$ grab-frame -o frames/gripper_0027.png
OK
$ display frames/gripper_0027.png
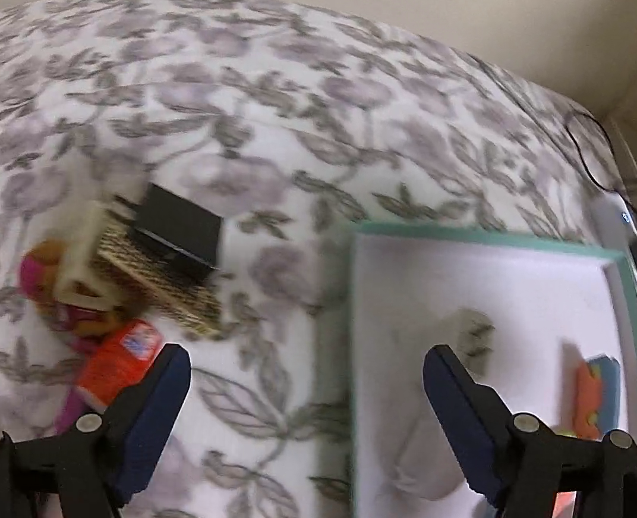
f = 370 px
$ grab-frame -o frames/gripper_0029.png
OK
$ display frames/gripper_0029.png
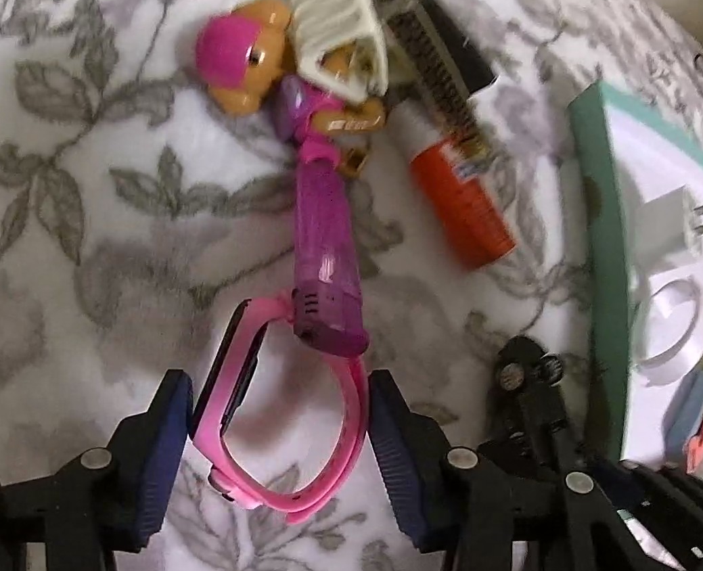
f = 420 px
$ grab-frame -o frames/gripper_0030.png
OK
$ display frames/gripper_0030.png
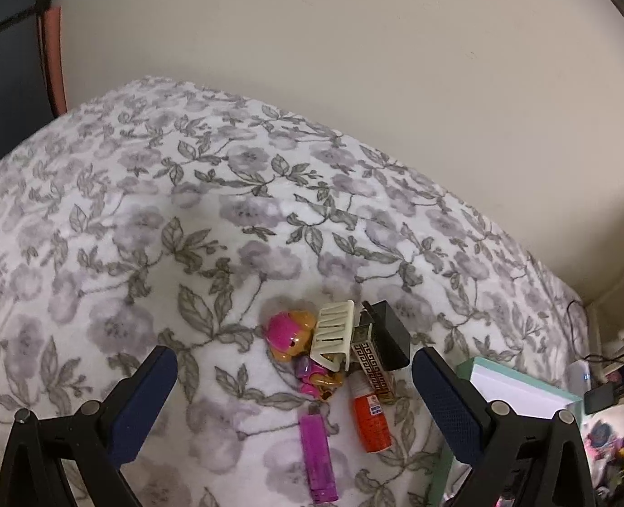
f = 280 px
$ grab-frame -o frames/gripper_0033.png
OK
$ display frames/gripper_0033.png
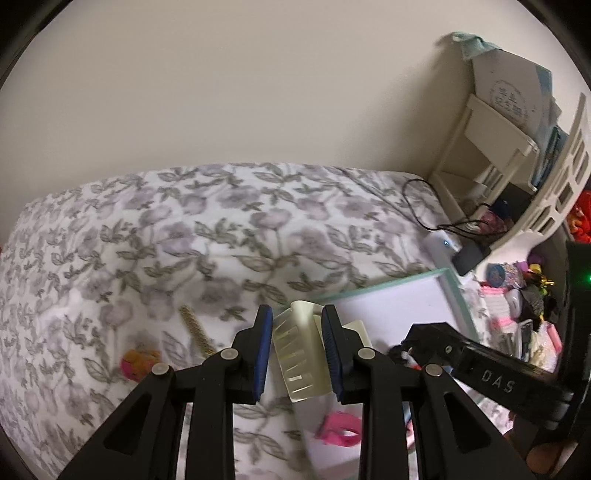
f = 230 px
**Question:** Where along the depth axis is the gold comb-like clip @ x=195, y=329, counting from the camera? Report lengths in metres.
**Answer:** 0.254 m.

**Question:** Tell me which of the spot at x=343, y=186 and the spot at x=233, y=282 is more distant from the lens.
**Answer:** The spot at x=343, y=186.

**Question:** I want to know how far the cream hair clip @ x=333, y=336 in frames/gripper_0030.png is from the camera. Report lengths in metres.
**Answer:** 0.203 m.

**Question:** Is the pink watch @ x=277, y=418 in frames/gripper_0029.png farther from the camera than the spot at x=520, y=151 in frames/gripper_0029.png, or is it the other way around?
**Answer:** The spot at x=520, y=151 in frames/gripper_0029.png.

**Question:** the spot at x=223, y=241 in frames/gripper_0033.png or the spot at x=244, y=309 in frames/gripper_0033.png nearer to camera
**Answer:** The spot at x=244, y=309 in frames/gripper_0033.png.

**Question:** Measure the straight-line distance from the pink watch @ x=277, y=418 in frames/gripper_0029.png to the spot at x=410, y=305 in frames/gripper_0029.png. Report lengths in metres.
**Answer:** 0.066 m.

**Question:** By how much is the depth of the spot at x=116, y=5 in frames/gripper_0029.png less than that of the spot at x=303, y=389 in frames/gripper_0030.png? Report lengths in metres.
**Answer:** 0.059 m.

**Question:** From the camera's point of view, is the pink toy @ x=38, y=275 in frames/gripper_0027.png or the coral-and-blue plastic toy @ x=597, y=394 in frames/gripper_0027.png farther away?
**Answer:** The coral-and-blue plastic toy.

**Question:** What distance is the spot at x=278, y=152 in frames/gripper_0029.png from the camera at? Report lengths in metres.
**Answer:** 0.156 m.

